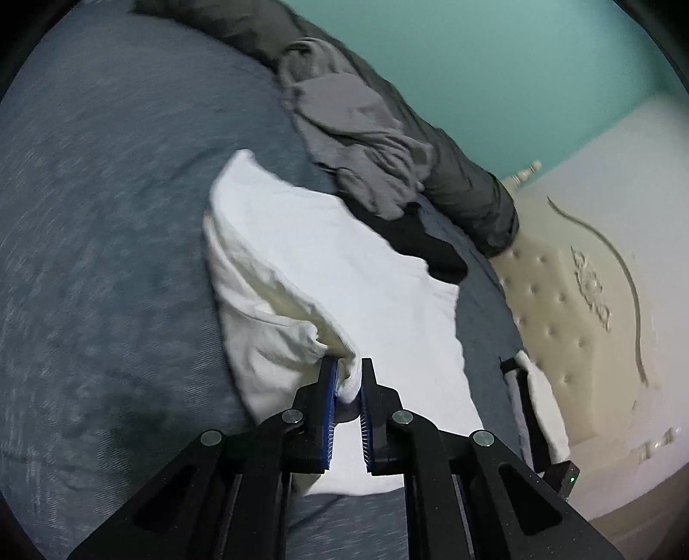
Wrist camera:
Operator: depth of the spot at pixel (428,318)
Answer in meters. Number only.
Robot: 0.376
Operator: depth of the spot at pixel (537,405)
Answer in meters. Number only.
Robot: 0.471
Operator: depth of the spot at pixel (133,181)
Answer in meters. Number only.
Robot: 0.151
Operator: depth of the spot at pixel (120,315)
Answer in meters. Number only.
Robot: 0.121
Operator: depth of the spot at pixel (130,185)
Answer in meters. Number only.
Robot: 0.148
